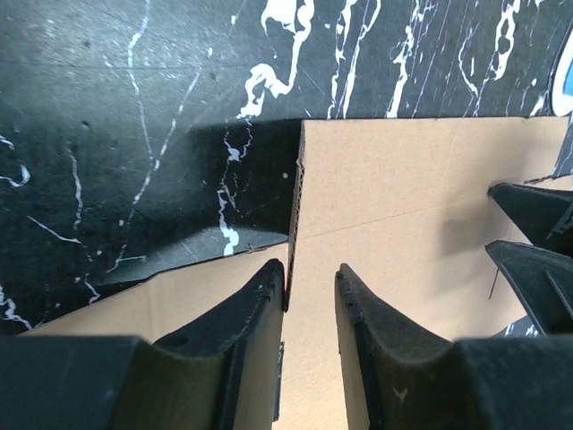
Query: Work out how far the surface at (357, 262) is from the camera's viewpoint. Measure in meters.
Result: Somewhere near 0.227 meters.
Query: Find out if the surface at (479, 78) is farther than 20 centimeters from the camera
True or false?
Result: true
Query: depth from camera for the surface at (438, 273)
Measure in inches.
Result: Around 11.4 inches.
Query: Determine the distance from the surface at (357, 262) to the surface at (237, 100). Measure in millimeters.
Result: roughly 121 millimeters
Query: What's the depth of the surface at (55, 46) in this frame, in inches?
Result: Somewhere near 4.5 inches.
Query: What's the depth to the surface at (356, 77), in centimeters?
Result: Somewhere near 18.0 centimeters.
